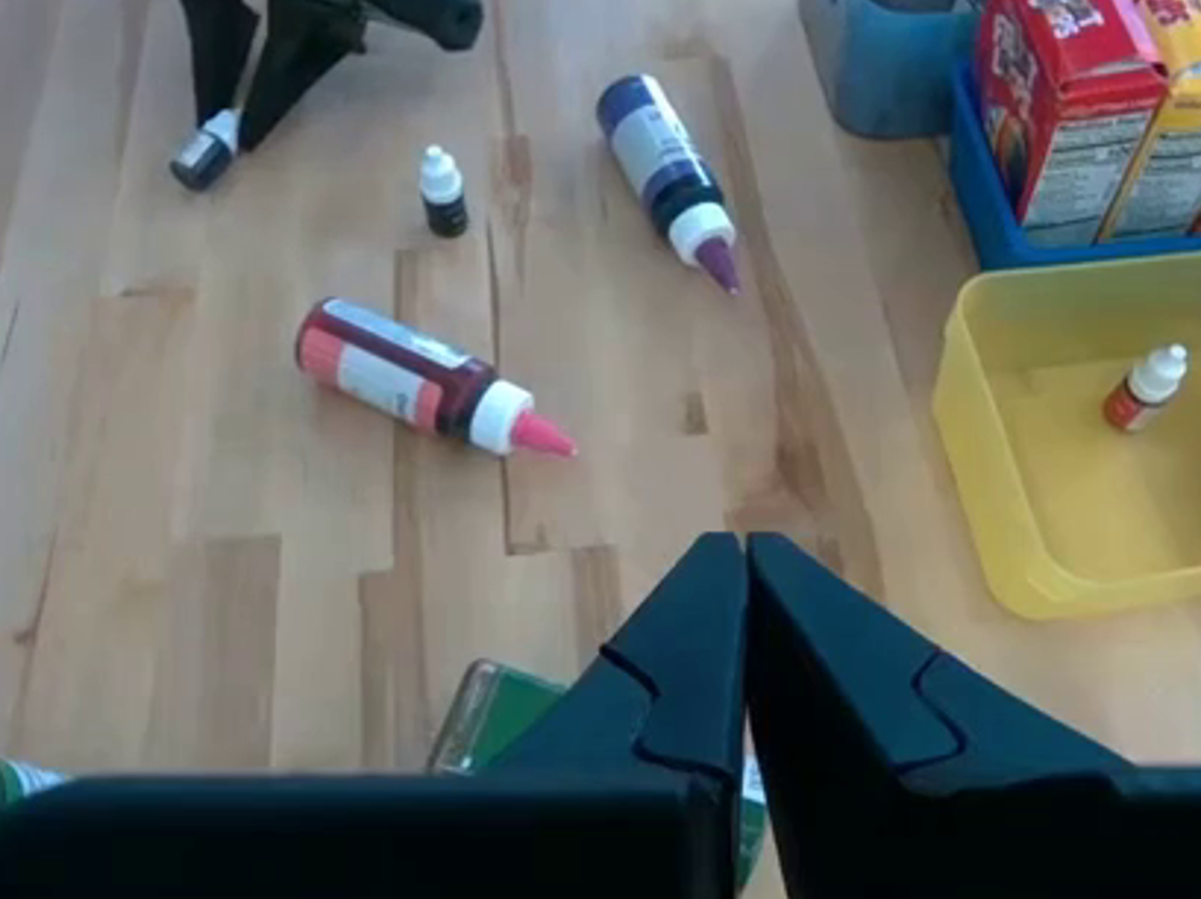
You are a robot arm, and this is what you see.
To shift a zoomed-in viewing window from the tiny bottle at (1140, 395) over to the purple-tipped bottle at (665, 171), would the window move right or left? -> left
Suppose the tiny bottle at (1140, 395) moved straight down the image without any sideways drift. Would it end up in the right half of the frame? -> yes
From the point of view of a person staring straight into this camera, is the yellow bin at (1108, 524) toward their right or left? -> left
